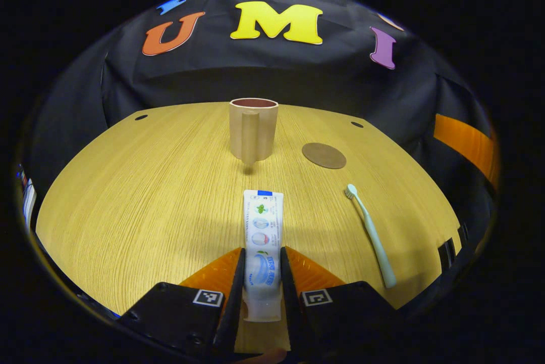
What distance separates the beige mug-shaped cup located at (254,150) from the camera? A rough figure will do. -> Its depth is about 21 centimeters.
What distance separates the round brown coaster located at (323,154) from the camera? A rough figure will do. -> Its depth is about 28 centimeters.
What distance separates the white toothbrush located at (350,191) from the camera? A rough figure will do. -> Its depth is about 20 centimeters.
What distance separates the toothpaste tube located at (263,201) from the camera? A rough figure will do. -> Its depth is about 15 centimeters.
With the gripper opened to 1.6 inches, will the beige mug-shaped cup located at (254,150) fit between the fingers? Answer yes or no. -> No.
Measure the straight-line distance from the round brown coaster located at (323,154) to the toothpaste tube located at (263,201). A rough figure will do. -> It comes to 20 centimeters.
